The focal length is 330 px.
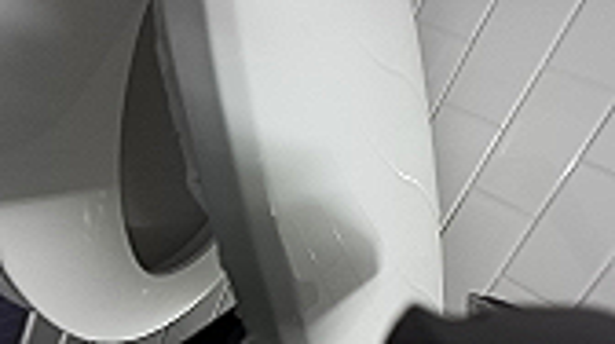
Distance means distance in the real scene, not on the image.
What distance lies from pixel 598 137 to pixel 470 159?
0.405ft

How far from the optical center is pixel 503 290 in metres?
0.385

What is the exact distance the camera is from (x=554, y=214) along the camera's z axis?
0.363 meters

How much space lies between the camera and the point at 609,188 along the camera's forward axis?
0.340 metres

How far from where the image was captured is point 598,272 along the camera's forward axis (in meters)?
0.345

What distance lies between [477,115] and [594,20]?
0.465 feet

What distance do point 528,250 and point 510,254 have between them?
0.019 metres

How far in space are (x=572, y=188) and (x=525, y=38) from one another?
0.176m

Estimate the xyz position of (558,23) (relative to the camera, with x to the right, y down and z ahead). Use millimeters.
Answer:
(280, -173, 357)

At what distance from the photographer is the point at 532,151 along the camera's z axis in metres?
0.372

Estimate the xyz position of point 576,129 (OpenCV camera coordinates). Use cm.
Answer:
(29.8, -5.6, 35.3)

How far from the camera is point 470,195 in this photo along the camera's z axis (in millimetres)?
400

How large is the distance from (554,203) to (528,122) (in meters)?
0.095

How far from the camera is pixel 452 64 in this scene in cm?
40.3

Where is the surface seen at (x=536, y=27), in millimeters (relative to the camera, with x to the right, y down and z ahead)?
(262, -173, 365)

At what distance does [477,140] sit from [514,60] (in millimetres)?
98

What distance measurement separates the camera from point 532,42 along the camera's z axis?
36.8 cm

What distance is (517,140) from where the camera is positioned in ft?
1.241
